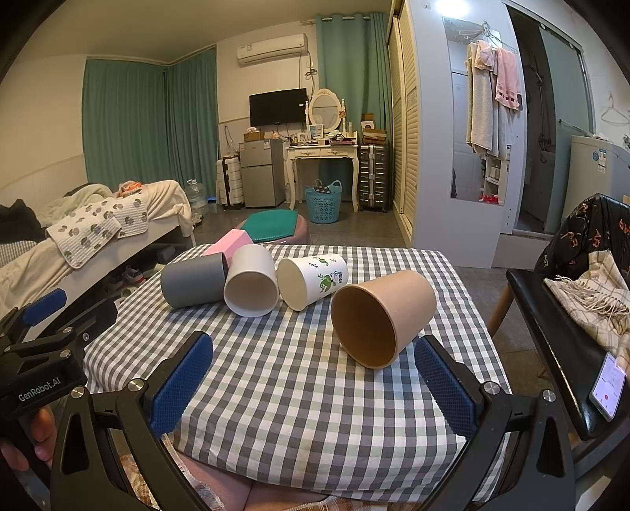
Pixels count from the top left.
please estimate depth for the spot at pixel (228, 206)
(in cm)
286.7 centimeters

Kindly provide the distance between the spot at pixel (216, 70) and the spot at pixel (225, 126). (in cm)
92.4 centimeters

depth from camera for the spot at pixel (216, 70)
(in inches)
92.2 inches

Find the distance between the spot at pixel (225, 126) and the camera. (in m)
2.732 meters

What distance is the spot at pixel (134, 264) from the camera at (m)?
1.407 meters

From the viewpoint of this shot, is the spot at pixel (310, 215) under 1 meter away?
no

